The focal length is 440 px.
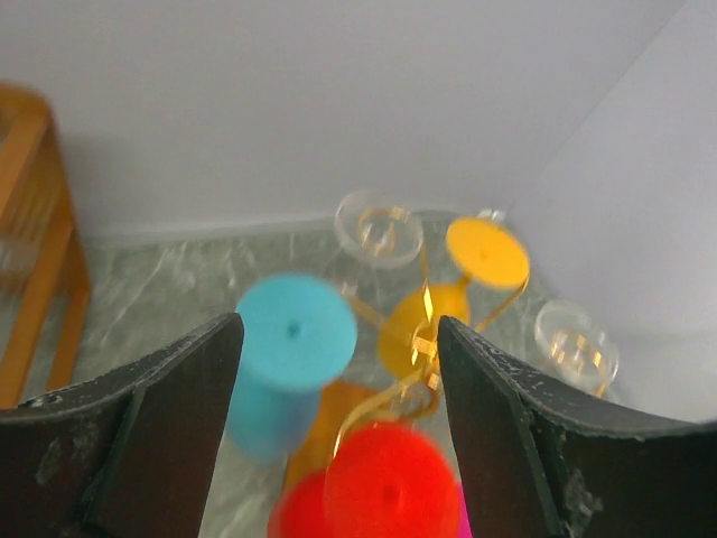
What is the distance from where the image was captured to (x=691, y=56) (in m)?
0.672

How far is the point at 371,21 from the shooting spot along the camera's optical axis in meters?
0.533

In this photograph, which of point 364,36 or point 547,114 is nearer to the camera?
point 364,36

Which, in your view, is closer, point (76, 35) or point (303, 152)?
point (76, 35)

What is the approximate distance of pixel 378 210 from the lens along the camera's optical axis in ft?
1.138

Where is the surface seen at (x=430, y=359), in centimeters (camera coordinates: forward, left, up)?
(31.5, -5.3, -6.3)

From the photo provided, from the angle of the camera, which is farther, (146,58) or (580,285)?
(580,285)

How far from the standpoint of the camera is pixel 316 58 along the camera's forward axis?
1.800 ft

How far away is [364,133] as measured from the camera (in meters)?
0.685

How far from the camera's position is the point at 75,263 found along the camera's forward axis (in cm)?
52.0

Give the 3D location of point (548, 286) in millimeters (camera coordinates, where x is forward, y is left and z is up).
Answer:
(930, -407, -30)

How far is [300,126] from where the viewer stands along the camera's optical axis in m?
0.629

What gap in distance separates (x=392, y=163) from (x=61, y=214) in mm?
503

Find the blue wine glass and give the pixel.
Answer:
(294,336)

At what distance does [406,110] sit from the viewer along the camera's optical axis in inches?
26.54

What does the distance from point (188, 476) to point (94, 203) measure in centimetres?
61.9

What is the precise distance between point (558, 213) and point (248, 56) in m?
0.687

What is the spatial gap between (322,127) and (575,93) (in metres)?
0.465
